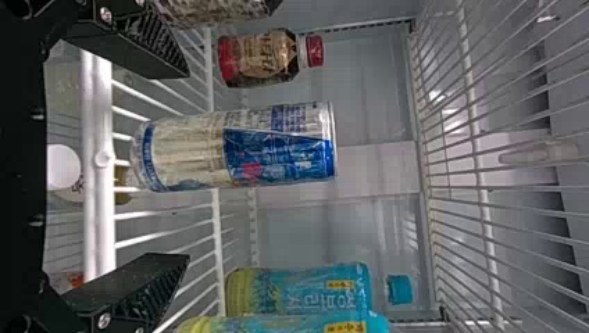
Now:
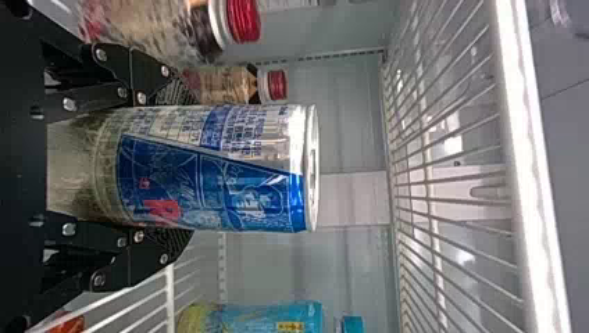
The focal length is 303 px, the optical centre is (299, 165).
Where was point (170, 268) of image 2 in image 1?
[218, 231]
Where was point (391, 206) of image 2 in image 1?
[420, 175]
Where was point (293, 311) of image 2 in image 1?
[342, 271]
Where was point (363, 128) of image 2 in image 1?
[389, 99]
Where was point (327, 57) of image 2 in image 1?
[353, 28]
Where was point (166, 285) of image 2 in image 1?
[214, 248]
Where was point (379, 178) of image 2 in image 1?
[408, 148]
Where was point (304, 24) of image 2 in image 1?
out of view
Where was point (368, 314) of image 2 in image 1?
hidden
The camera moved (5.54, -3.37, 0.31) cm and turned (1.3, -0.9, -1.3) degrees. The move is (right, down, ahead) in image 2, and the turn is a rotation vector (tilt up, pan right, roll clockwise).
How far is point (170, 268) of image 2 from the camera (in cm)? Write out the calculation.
Same point in image 1: (218, 231)
Lens distortion: small
Without the rotation = (218, 231) rotated by (-1.3, 0.9, 1.3) degrees = (221, 236)
Disparity in x = 221 - 170 = 51 px
Pixels from centre = 221 - 299 = -78 px
Depth = (focal length · move right - pixels from centre · move ahead) / disparity = (303 · 5.54 - (-78) · 0.31) / 51 = (1678.62 - (-24.18)) / 51 = 1702.8 / 51 = 33.4 cm
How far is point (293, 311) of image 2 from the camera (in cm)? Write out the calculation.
Same point in image 1: (342, 271)
Lens distortion: small
Without the rotation = (342, 271) rotated by (-1.3, 0.9, 1.3) degrees = (345, 280)
Disparity in x = 345 - 293 = 52 px
Pixels from centre = 345 - 299 = 46 px
Depth = (focal length · move right - pixels from centre · move ahead) / disparity = (303 · 5.54 - 46 · 0.31) / 52 = (1678.62 - 14.26) / 52 = 1664.36 / 52 = 32.0 cm
